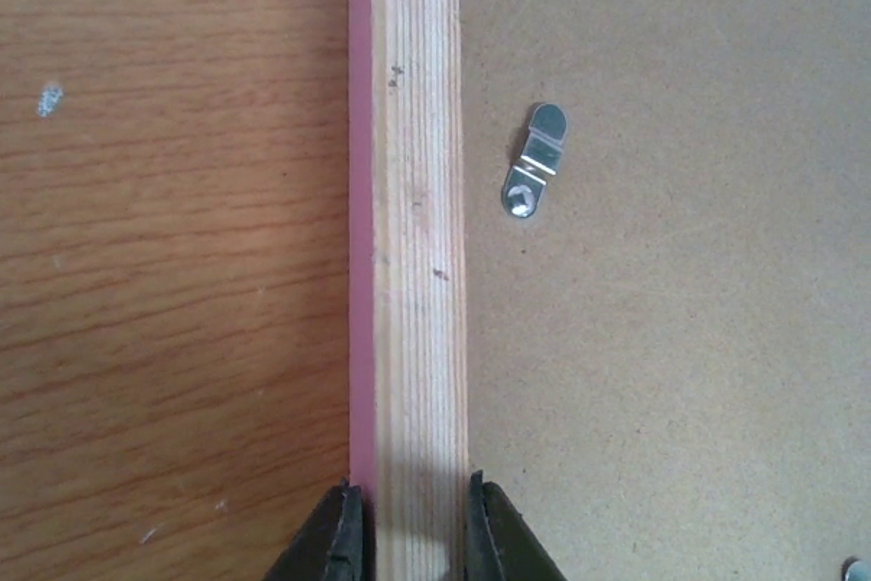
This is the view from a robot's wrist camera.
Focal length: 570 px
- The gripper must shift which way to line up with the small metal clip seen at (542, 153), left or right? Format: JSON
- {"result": "right"}
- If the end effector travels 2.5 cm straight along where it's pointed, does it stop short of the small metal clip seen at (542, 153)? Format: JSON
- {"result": true}
